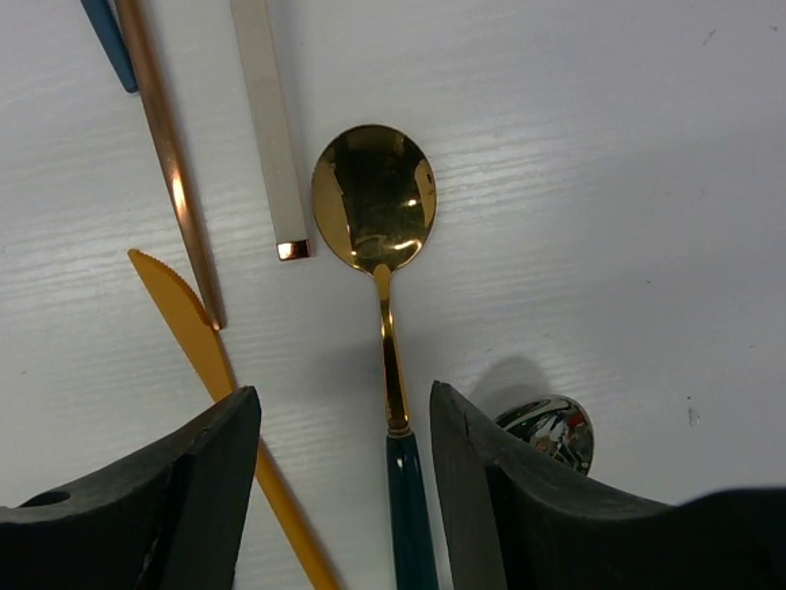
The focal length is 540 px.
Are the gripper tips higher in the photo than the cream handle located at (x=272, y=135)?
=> Nope.
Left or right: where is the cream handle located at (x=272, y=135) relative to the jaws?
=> Left.
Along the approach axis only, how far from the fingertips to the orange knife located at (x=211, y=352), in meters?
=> 0.034 meters.
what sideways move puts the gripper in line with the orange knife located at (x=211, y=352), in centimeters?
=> 4.8 centimeters to the left.
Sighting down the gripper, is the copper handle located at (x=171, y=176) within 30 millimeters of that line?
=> Nope.
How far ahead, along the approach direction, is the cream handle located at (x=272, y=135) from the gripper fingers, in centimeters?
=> 7.4 centimeters.
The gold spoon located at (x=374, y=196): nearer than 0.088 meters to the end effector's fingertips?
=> Yep.
